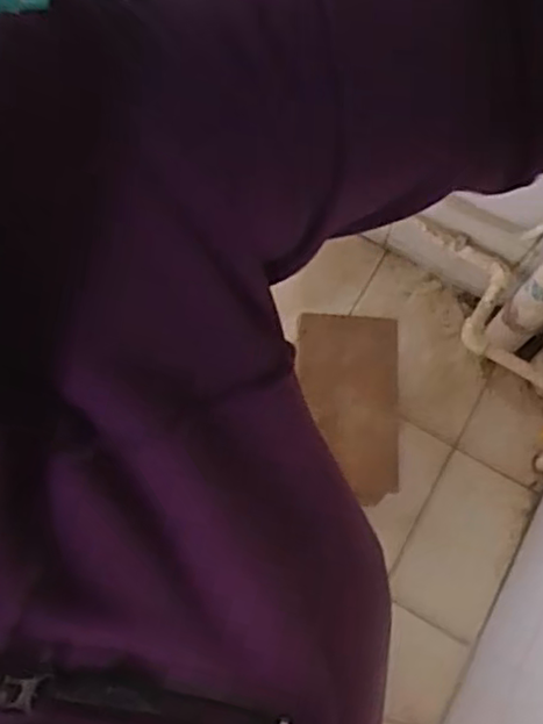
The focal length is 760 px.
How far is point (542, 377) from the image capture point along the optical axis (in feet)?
4.336

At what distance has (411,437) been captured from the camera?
1.509 m

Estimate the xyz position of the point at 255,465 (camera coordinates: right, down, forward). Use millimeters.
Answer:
(-6, 35, 262)

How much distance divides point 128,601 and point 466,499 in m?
1.321

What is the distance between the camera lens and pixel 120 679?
232mm

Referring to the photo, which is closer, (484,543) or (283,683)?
(283,683)

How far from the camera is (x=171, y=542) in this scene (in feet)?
0.787

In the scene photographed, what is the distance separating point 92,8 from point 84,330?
0.087m

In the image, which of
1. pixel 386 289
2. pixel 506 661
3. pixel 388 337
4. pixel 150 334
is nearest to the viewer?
pixel 150 334

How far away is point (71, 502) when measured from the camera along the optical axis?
0.209 meters

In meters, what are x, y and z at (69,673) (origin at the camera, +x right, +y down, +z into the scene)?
(-0.056, 0.087, 0.218)

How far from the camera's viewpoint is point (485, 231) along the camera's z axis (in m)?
1.338

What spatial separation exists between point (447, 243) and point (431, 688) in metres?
0.778

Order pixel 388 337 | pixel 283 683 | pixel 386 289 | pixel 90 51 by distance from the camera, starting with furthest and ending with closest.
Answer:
pixel 386 289
pixel 388 337
pixel 283 683
pixel 90 51

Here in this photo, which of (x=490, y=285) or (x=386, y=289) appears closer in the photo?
(x=490, y=285)

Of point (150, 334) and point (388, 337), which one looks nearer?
point (150, 334)

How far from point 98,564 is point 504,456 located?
1370mm

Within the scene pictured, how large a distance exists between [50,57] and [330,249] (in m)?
1.469

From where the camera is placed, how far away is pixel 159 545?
0.776 ft

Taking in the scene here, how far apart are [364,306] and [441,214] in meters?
0.330

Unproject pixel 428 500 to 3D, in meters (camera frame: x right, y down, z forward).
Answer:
(0.301, 0.264, 1.473)

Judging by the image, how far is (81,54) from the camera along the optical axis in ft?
0.640

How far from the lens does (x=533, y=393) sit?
59.38 inches
